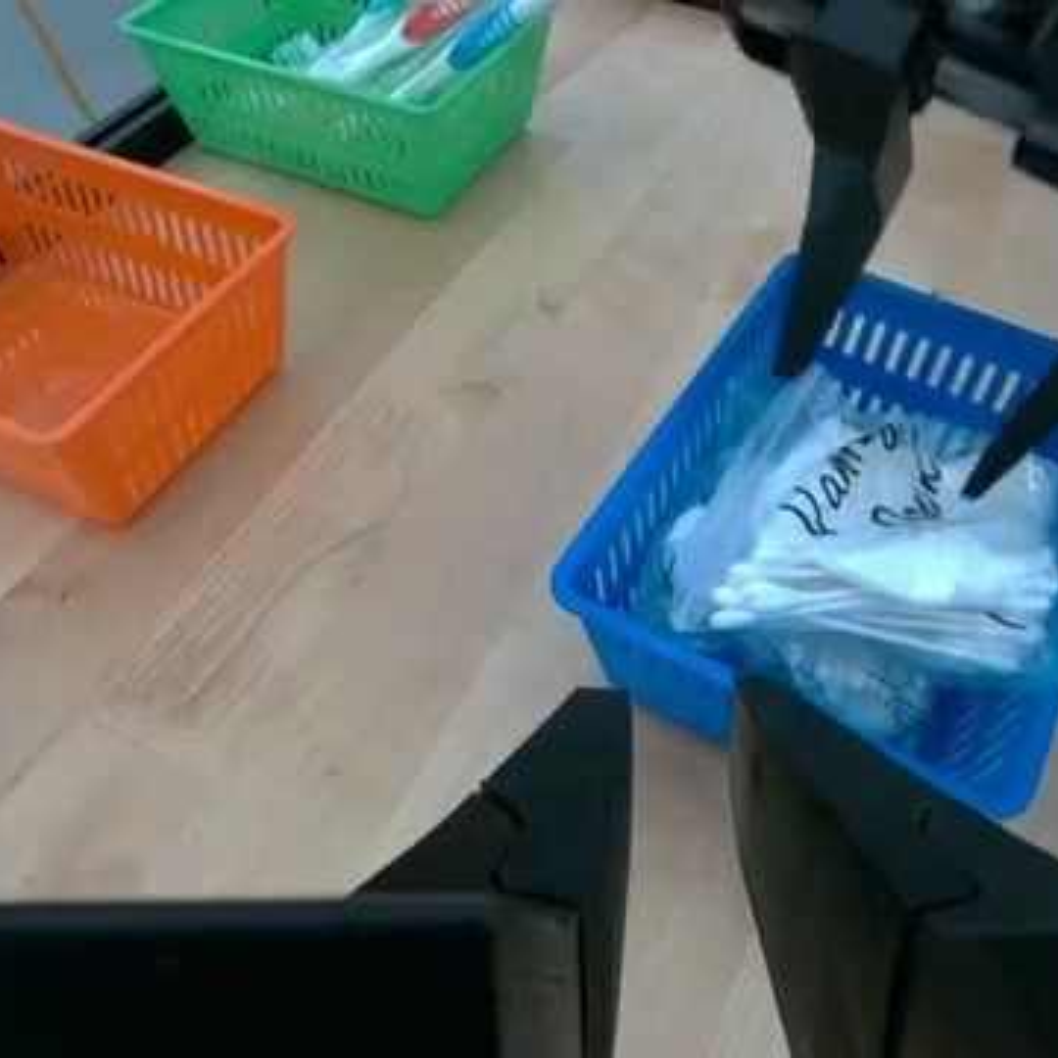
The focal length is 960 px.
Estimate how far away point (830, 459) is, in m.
0.244
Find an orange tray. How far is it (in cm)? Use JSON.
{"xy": [13, 292], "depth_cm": 36.1}
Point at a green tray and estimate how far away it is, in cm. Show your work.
Location: (392, 151)
Opposite edges: (162, 82), (524, 122)
Size in pixels = √((524 - 162)² + (122 - 82)²) = 364 px
Actual size ≈ 15.2 cm
Depth = focal length · actual size / size in pixels = 960 · 15.2 / 364 = 40.1 cm
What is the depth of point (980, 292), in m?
0.375
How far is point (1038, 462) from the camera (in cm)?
26.5
